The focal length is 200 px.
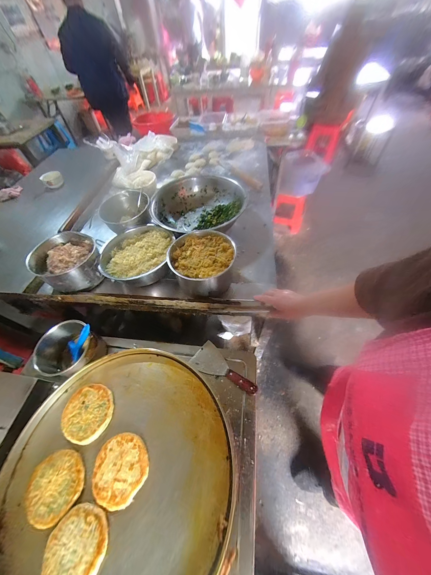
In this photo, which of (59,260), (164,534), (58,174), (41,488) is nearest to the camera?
(164,534)

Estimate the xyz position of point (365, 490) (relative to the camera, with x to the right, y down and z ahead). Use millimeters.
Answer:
(169, 228, 226)

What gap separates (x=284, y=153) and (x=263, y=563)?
226.4 cm

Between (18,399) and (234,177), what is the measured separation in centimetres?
175.1

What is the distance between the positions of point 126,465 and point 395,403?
0.538 meters

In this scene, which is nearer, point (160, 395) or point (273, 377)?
point (160, 395)

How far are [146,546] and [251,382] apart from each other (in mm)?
375

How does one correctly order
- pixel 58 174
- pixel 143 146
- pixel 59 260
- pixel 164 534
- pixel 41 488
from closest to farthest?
pixel 164 534
pixel 41 488
pixel 59 260
pixel 58 174
pixel 143 146

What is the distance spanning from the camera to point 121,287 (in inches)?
29.56

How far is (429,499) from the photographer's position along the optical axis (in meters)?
0.161

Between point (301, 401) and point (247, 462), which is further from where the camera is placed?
point (301, 401)

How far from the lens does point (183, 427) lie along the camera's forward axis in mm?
497

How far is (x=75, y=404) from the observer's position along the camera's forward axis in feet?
1.747

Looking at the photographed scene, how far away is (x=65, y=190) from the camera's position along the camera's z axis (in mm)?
1217

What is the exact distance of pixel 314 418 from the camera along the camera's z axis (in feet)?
3.512

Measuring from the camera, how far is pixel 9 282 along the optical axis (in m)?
0.926

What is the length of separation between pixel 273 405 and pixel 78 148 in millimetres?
1839

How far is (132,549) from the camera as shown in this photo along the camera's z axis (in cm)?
39.2

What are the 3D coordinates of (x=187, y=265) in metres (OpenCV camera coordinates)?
(-0.089, -0.071, 0.645)

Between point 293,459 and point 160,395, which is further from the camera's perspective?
point 293,459

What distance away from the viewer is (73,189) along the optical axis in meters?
1.286

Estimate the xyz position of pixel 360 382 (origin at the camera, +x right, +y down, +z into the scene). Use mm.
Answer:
(201, 131, 280)

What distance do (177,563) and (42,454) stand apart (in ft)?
1.281
